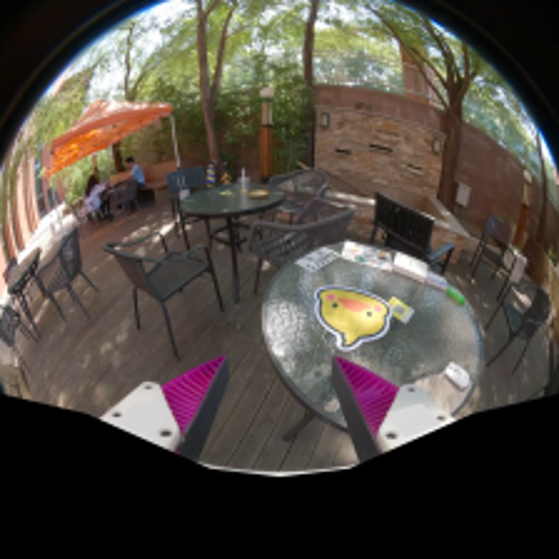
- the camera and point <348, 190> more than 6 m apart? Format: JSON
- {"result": false}
